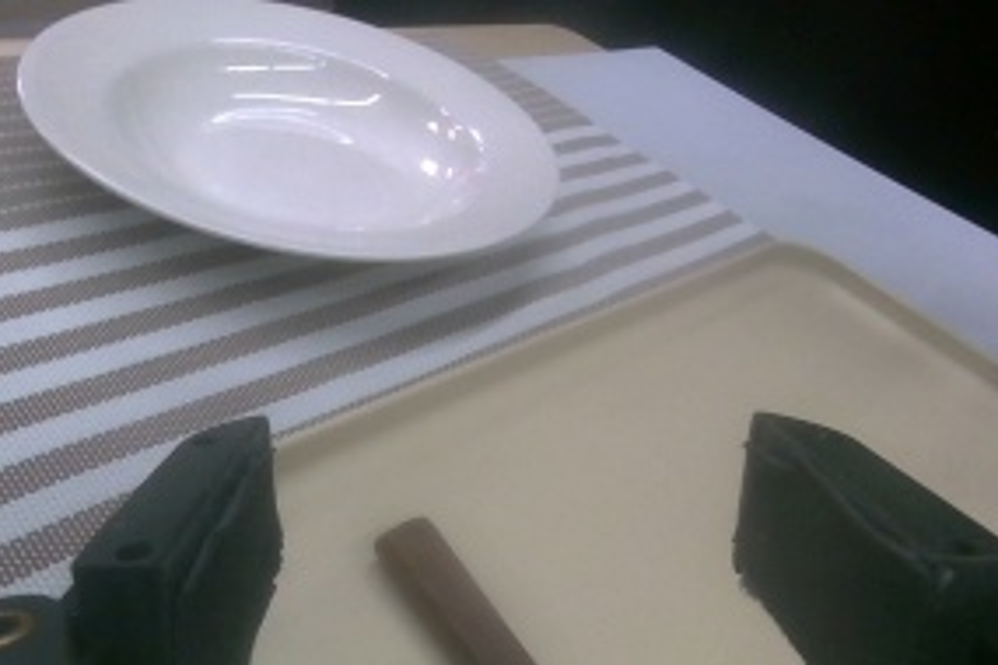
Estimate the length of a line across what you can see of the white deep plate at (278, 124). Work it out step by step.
Physical size ≈ 20.6 cm
Opposite edges: (21, 62), (551, 194)
Size in pixels = sqrt((551 - 21)^2 + (194 - 62)^2) = 546 px
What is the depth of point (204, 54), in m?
0.343
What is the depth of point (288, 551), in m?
0.197
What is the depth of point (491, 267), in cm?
32.2
